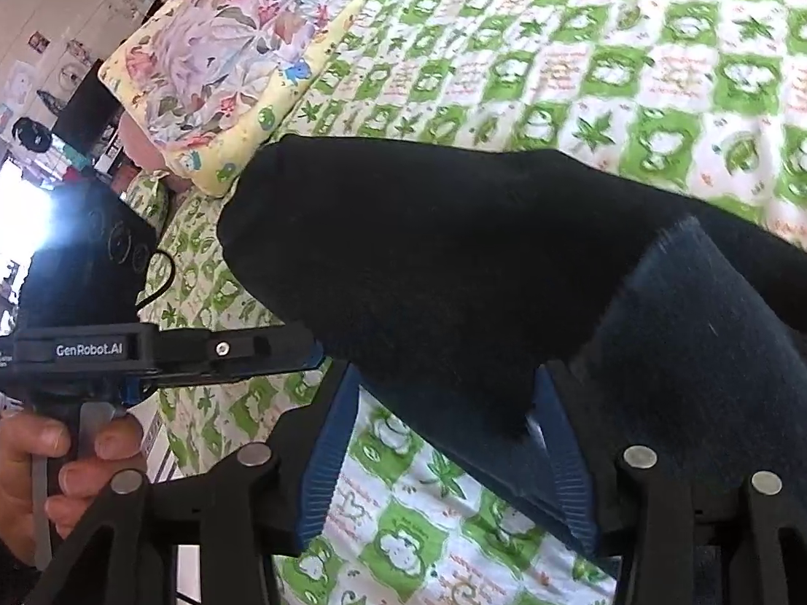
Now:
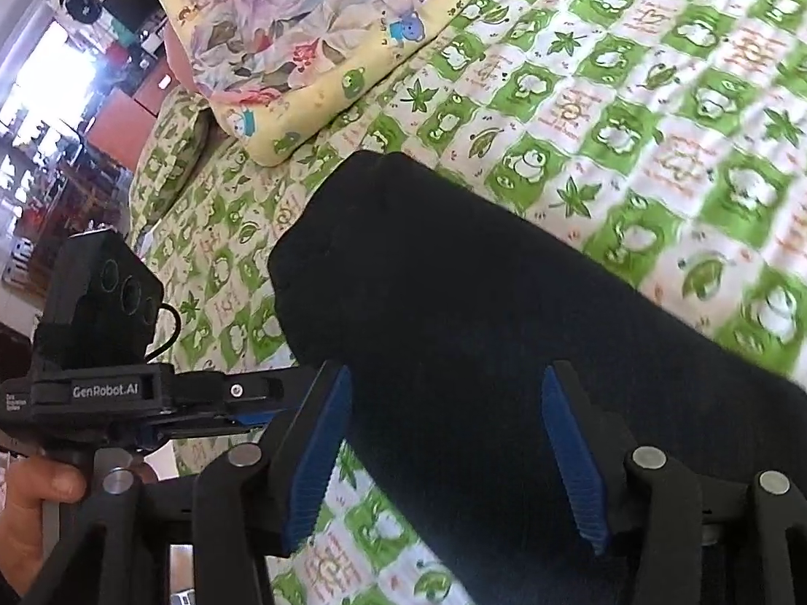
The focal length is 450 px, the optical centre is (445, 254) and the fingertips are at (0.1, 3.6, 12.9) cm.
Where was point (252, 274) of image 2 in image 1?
[212, 269]
